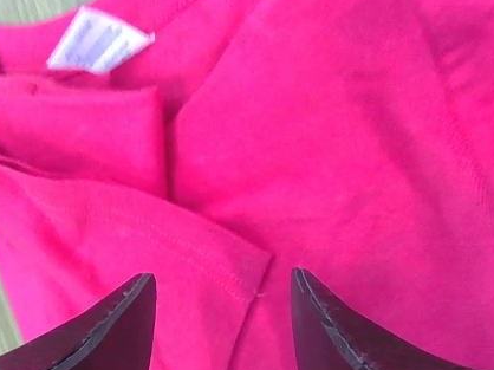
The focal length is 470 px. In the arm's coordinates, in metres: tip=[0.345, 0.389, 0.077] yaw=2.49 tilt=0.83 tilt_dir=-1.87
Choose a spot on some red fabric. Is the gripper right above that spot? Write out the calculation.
Red fabric: at (370, 109)
Where the gripper would land: (254, 259)
Gap right in the picture ≈ 0.042 m
Gap up in the picture ≈ 0.054 m
Picture right, in the arm's axes = (cos(yaw), sin(yaw)) = (cos(2.49), sin(2.49)) = (-0.795, 0.606)
Picture up, in the arm's axes = (-sin(yaw), cos(yaw)) = (-0.606, -0.795)
Move = gap right × picture right + gap up × picture up = 0.042 × (-0.795, 0.606) + 0.054 × (-0.606, -0.795) = (-0.066, -0.017) m
New position = tip + move = (0.345, 0.389) + (-0.066, -0.017) = (0.279, 0.372) m
Distance to move = √((-0.066)² + (-0.017)²) = 0.068 m
Lined up (within 0.02 m)? 0.068 ≥ 0.02, so no
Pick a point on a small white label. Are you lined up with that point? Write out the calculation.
Small white label: at (97, 43)
Where the gripper would land: (254, 259)
Gap right in the picture ≈ -0.055 m
Gap up in the picture ≈ 0.082 m
Picture right, in the arm's axes = (cos(yaw), sin(yaw)) = (cos(2.49), sin(2.49)) = (-0.795, 0.606)
Picture up, in the arm's axes = (-sin(yaw), cos(yaw)) = (-0.606, -0.795)
Move = gap right × picture right + gap up × picture up = -0.055 × (-0.795, 0.606) + 0.082 × (-0.606, -0.795) = (-0.006, -0.099) m
New position = tip + move = (0.345, 0.389) + (-0.006, -0.099) = (0.339, 0.290) m
Distance to move = √((-0.006)² + (-0.099)²) = 0.099 m
Lined up (within 0.02 m)? 0.099 ≥ 0.02, so no
